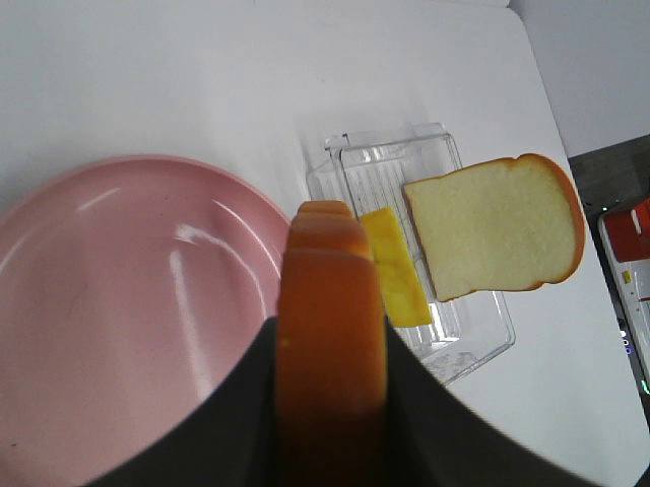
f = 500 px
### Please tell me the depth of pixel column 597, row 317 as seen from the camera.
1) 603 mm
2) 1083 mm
1

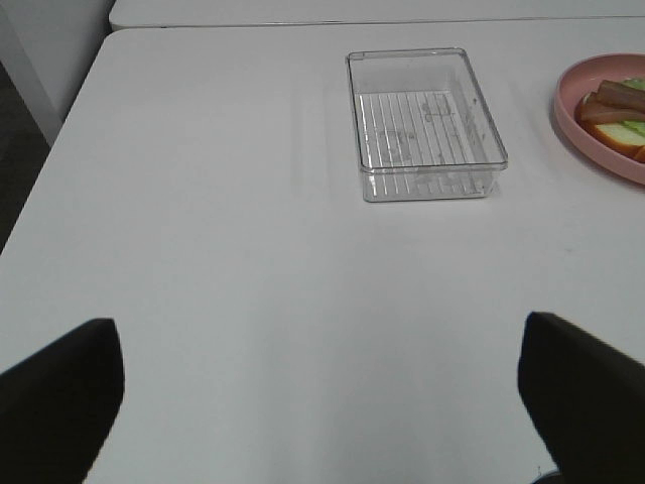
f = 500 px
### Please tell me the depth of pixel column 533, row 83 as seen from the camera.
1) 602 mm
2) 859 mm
1

